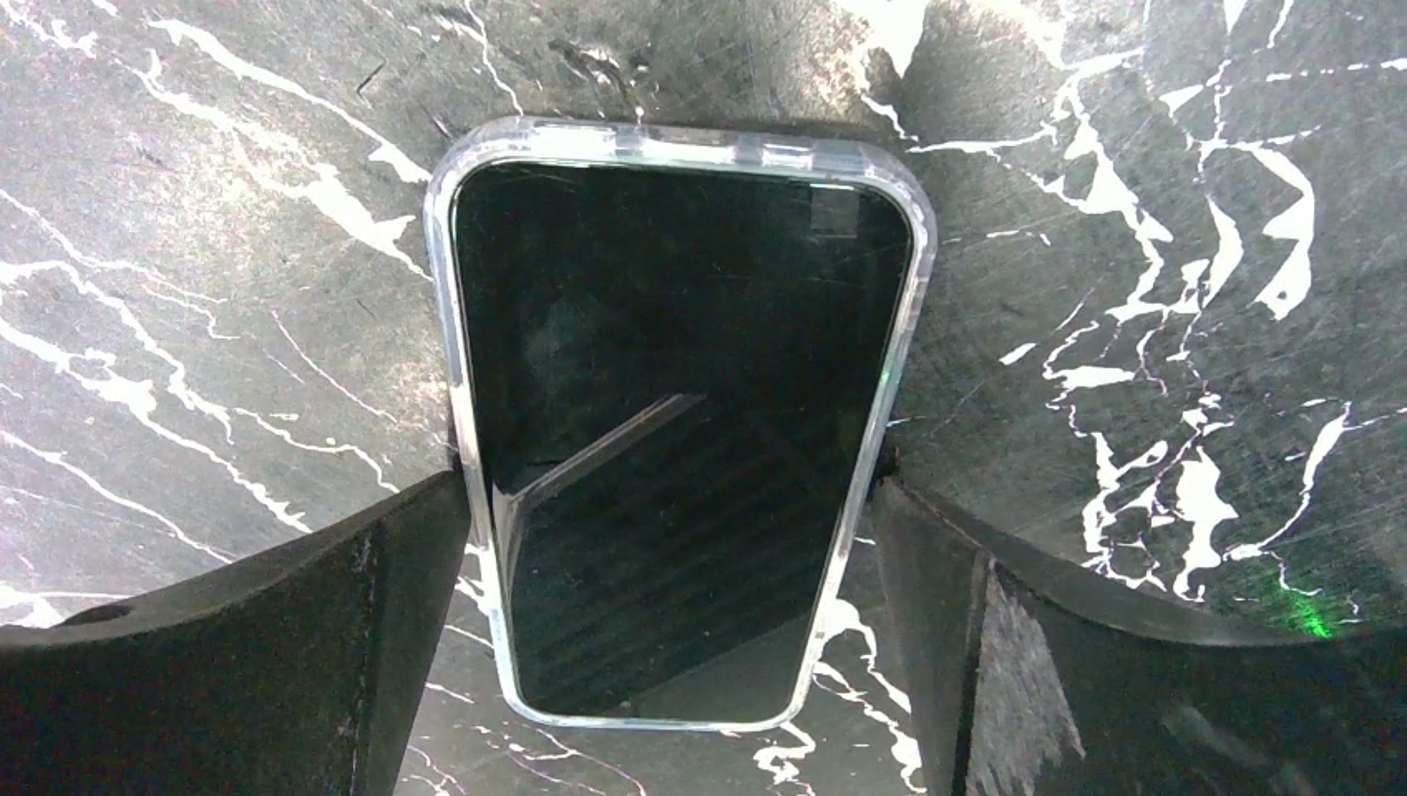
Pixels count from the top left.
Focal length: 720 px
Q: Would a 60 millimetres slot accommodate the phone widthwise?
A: No.
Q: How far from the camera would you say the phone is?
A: 115 millimetres.
